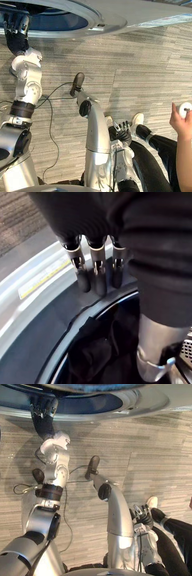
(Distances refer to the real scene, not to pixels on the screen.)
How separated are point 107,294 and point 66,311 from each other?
46 mm

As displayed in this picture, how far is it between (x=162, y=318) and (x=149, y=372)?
44 mm

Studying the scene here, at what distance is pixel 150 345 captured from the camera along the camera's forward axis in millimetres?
63

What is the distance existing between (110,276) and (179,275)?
0.273ft

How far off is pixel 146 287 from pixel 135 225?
25 mm

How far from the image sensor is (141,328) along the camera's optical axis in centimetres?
6.6

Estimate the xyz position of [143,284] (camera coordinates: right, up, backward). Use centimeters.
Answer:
(2.1, 0.2, -5.2)

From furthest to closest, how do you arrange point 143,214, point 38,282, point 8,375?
point 38,282 > point 8,375 > point 143,214

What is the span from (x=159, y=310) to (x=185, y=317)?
0.011 meters

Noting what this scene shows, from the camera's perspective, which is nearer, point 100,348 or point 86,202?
point 86,202

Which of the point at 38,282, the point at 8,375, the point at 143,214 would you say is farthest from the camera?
the point at 38,282

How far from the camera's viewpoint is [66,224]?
64 mm

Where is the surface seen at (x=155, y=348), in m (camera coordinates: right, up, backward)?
(0.032, -0.033, -0.062)

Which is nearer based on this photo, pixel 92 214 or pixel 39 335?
pixel 92 214

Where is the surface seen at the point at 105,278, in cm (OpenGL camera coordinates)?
(0.9, 0.9, -11.7)

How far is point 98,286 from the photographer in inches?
4.71

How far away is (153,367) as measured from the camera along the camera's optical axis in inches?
2.72

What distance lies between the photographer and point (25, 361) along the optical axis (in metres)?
0.103

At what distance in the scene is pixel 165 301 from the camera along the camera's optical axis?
0.047m

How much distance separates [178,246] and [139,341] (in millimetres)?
58

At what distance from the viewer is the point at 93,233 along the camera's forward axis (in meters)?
0.066

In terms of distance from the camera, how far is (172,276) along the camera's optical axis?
4.1 centimetres
